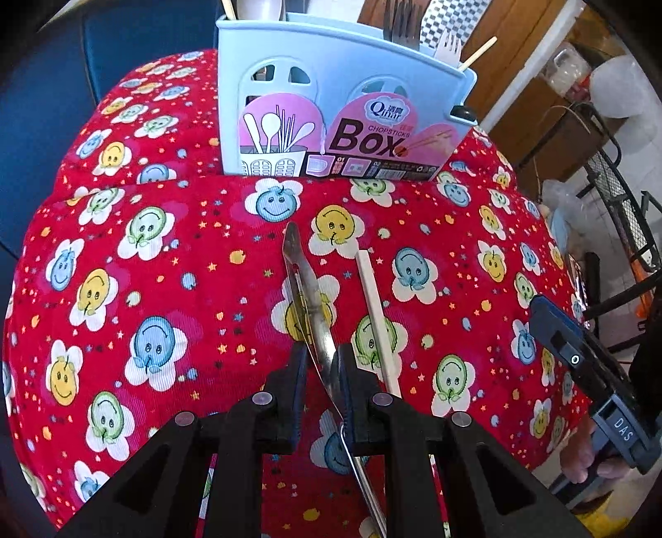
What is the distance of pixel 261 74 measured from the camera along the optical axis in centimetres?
9.7

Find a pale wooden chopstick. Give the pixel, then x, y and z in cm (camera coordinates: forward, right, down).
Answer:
(374,314), at (13.8, 2.7, 1.7)

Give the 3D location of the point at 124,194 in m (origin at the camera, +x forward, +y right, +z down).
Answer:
(0.134, -0.145, -0.065)

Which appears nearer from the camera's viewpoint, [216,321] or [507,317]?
[216,321]

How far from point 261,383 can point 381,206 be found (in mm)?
140

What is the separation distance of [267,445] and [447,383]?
11.8 centimetres

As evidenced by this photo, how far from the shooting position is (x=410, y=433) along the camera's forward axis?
6.0 centimetres

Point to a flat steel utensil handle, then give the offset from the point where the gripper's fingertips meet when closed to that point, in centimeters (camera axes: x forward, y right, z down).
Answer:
[308,298], offset (0.5, -0.9, -2.7)

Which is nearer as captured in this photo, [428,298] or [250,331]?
[250,331]

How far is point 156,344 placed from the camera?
4.30 inches

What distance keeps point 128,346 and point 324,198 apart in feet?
0.499

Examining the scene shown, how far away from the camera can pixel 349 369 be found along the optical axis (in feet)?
0.315

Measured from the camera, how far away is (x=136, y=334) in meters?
0.108

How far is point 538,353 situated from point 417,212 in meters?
0.165

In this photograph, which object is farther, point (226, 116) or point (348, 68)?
point (226, 116)

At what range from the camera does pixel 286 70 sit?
0.097 m

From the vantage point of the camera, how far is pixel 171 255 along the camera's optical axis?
0.128 meters

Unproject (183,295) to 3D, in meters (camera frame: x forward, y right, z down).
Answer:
(0.123, -0.076, 0.006)

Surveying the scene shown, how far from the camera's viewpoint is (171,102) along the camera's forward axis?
17.9cm
